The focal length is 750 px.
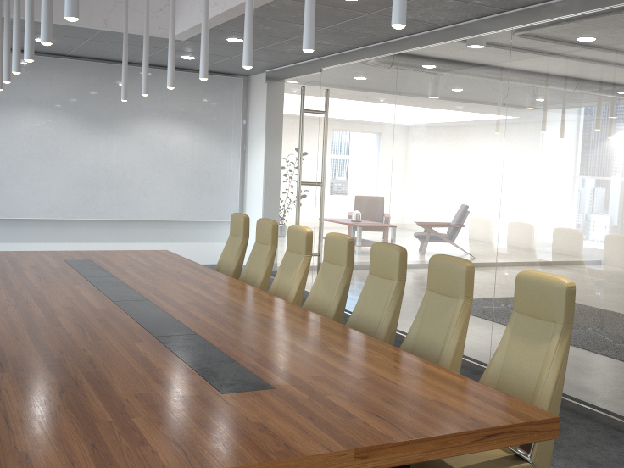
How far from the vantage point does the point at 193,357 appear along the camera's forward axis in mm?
4082

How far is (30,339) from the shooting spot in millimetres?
4348

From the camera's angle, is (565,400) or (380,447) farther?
(565,400)

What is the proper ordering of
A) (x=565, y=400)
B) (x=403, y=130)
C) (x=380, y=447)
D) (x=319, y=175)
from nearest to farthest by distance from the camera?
(x=380, y=447)
(x=565, y=400)
(x=403, y=130)
(x=319, y=175)

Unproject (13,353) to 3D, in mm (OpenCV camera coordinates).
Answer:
(-1567, 627, 4032)

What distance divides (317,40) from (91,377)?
641 centimetres

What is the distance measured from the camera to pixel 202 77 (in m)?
6.24

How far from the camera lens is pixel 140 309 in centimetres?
534

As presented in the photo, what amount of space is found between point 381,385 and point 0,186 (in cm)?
943

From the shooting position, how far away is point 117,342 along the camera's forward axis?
4.36 m

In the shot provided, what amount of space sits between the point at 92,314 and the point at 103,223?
299 inches

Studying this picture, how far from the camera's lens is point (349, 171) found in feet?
32.2

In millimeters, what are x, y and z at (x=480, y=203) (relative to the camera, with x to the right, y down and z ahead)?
(1673, -299, 7401)

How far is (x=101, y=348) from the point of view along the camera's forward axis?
4193mm

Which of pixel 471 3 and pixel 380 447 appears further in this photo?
pixel 471 3

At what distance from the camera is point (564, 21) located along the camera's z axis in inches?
252

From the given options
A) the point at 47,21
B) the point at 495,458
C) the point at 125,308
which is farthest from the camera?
the point at 125,308

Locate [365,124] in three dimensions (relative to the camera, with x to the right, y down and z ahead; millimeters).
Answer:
(680, -1381, 9453)

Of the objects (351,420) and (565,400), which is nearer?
(351,420)

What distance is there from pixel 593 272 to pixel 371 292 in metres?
1.89

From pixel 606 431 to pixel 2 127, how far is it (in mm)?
9480

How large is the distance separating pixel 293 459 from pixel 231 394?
2.60 feet

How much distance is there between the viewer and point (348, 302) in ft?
32.3
